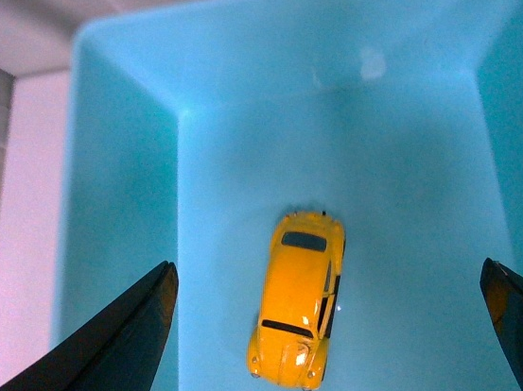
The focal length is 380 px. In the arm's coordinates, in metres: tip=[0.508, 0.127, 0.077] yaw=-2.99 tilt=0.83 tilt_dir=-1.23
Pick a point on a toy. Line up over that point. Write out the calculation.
Toy: pixel (298, 311)
Going straight down, the gripper lands at: (343, 282)
Gap right in the picture ≈ -0.023 m
Gap up in the picture ≈ -0.017 m
Picture right, in the arm's axes = (cos(yaw), sin(yaw)) = (cos(-2.99), sin(-2.99)) = (-0.989, -0.151)
Picture up, in the arm's axes = (-sin(yaw), cos(yaw)) = (0.151, -0.989)
Move = gap right * picture right + gap up * picture up = -0.023 * (-0.989, -0.151) + (-0.017) * (0.151, -0.989) = (0.020, 0.020) m
Target = tip + move = (0.508, 0.127) + (0.020, 0.020) = (0.528, 0.147) m
Distance to move = sqrt(0.020^2 + 0.020^2) = 0.028 m
Lined up already (within 0.02 m)? 0.028 >= 0.02, so no
